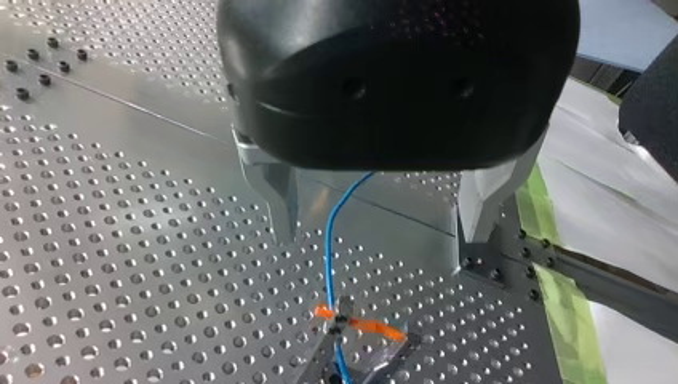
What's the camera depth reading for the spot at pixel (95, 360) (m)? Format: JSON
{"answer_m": 0.287}
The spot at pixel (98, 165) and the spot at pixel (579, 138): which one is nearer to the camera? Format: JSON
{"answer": "spot at pixel (98, 165)"}
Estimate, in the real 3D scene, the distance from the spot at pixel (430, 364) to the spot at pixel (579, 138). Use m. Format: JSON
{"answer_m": 0.616}
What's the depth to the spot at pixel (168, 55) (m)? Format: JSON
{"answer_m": 0.550}
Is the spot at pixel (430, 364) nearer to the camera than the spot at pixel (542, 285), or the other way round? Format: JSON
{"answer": "spot at pixel (430, 364)"}
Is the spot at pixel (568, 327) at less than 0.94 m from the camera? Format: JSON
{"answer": true}
